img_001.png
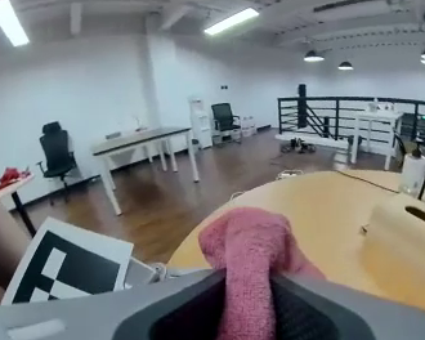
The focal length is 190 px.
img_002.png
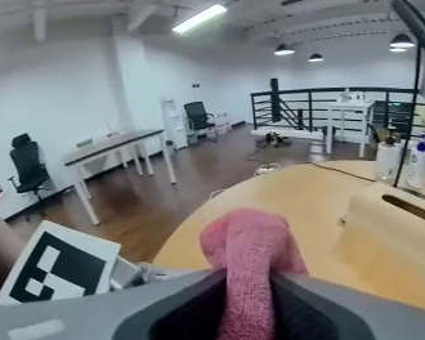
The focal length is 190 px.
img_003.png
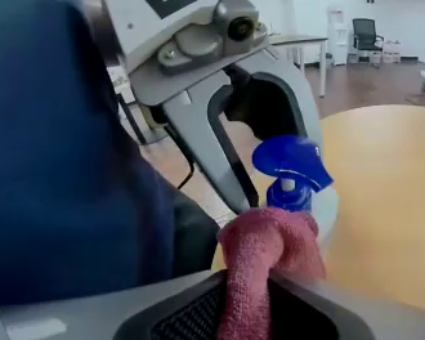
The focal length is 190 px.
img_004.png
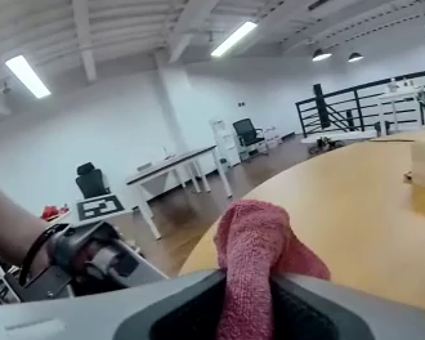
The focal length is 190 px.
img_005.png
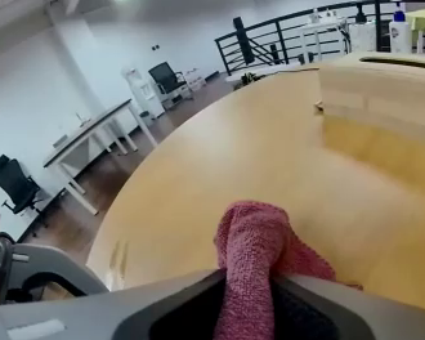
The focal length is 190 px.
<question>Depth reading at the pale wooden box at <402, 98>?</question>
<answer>16 centimetres.</answer>
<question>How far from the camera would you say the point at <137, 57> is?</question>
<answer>368 centimetres.</answer>
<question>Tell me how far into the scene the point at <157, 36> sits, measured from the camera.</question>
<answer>384 centimetres.</answer>
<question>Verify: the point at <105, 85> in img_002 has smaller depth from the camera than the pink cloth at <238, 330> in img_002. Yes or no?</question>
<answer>No.</answer>
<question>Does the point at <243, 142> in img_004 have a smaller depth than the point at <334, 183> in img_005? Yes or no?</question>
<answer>No.</answer>
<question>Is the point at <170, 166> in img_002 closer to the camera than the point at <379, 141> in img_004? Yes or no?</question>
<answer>No.</answer>
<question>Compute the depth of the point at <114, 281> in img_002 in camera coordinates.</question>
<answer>13 centimetres.</answer>
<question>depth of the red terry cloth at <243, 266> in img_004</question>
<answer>9 centimetres.</answer>
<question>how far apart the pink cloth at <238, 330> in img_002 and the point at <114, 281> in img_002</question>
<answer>10 centimetres.</answer>
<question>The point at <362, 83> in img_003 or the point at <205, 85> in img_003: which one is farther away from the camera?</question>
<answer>The point at <362, 83> in img_003.</answer>
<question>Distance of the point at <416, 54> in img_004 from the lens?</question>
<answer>270 centimetres.</answer>
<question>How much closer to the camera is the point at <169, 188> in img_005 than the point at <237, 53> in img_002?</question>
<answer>453 centimetres.</answer>
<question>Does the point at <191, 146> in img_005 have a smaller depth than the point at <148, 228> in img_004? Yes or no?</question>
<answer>Yes.</answer>
